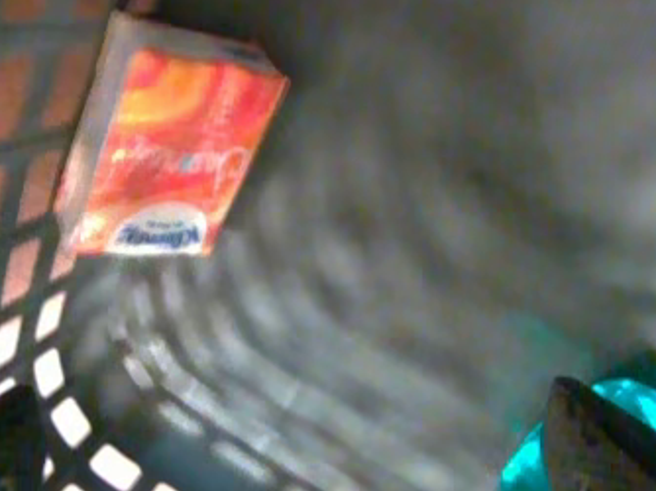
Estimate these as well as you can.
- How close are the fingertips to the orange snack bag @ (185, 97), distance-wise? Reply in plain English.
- The Euclidean distance from the gripper fingertips to the orange snack bag @ (185, 97) is 112 mm.
